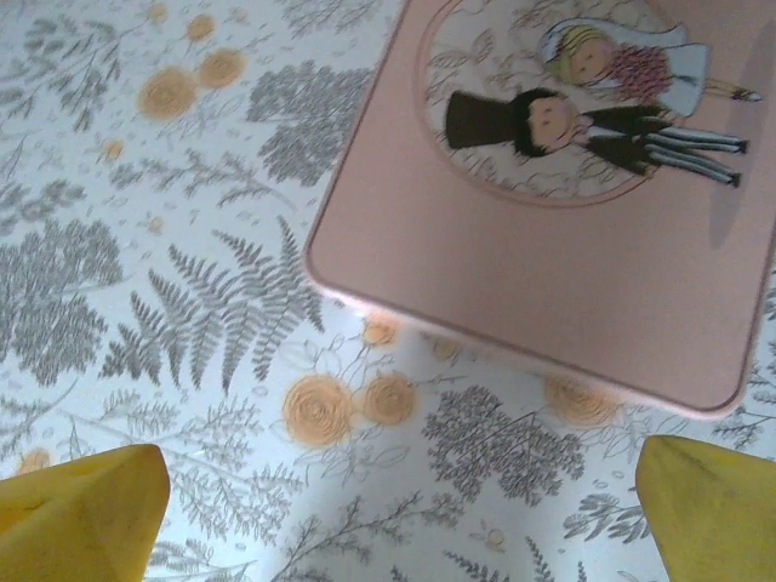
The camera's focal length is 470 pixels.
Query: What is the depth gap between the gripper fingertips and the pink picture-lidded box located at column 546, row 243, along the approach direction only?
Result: approximately 110 millimeters
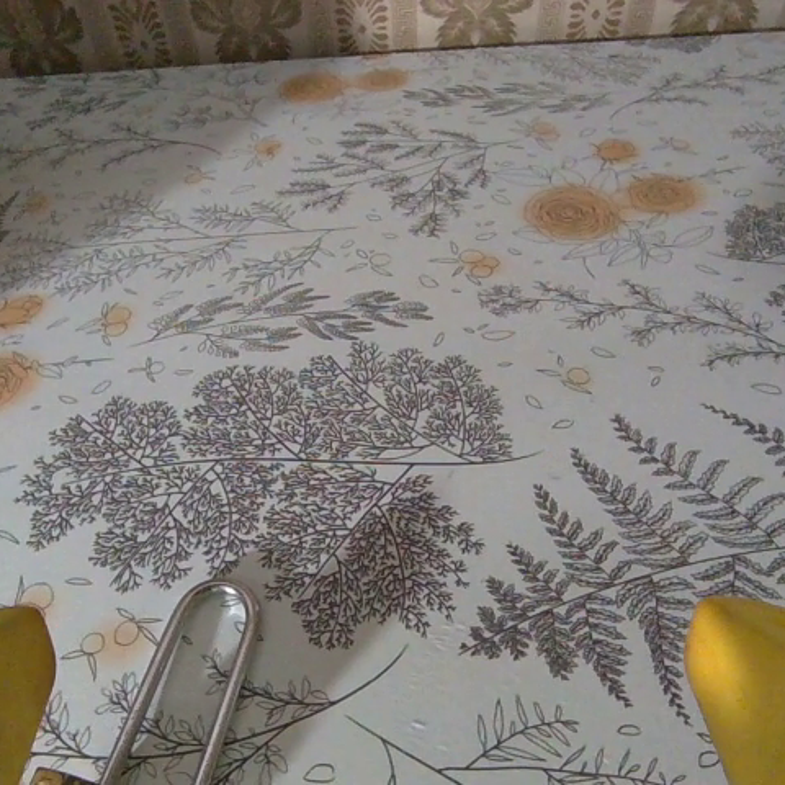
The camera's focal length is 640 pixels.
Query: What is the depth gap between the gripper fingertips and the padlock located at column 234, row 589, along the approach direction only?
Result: approximately 66 millimeters
